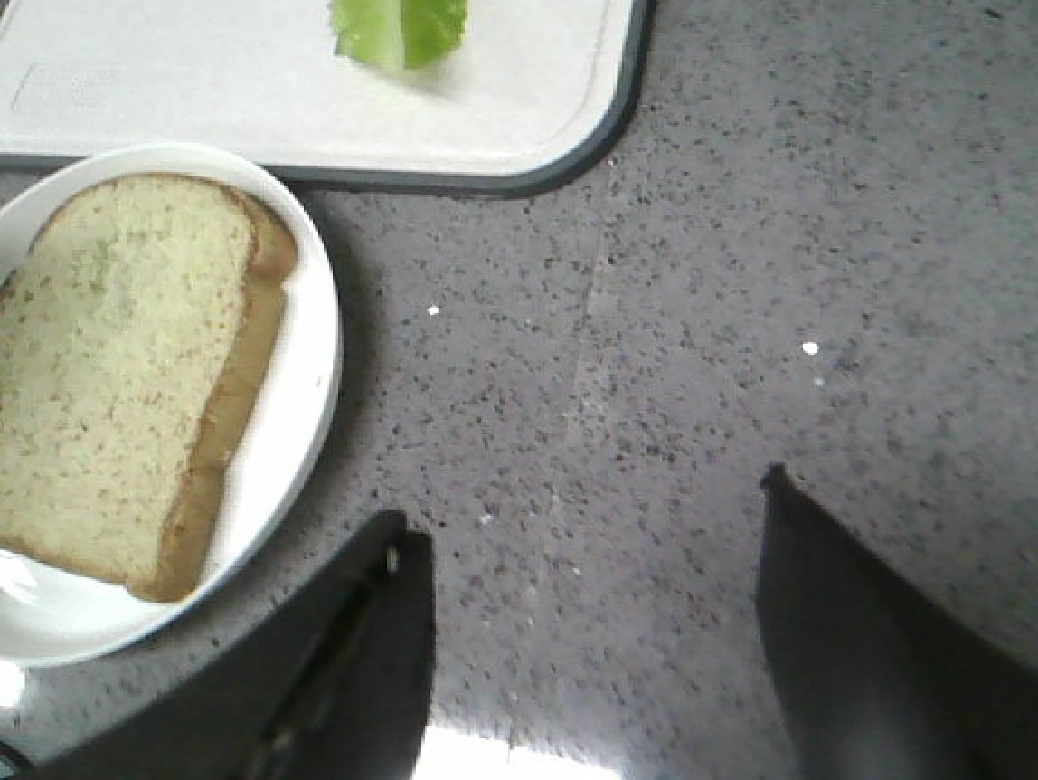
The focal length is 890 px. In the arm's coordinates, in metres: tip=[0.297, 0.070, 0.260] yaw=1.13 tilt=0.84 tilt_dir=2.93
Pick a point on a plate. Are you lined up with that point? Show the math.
Plate: at (310, 366)
Going straight down, the gripper lands at: (726, 669)
Gap right in the image ≈ -0.129 m
Gap up in the image ≈ 0.097 m
Image right, in the arm's axes = (cos(yaw), sin(yaw)) = (cos(1.13), sin(1.13)) = (0.427, 0.904)
Image up, in the arm's axes = (-sin(yaw), cos(yaw)) = (-0.904, 0.427)
Move = gap right * image right + gap up * image up = -0.129 * (0.427, 0.904) + 0.097 * (-0.904, 0.427) = (-0.143, -0.075) m
Goal = tip + move = (0.297, 0.070) + (-0.143, -0.075) = (0.154, -0.005) m
Distance to move = sqrt((-0.143)^2 + (-0.075)^2) = 0.161 m
Lined up (within 0.02 m)? 0.161 >= 0.02, so no
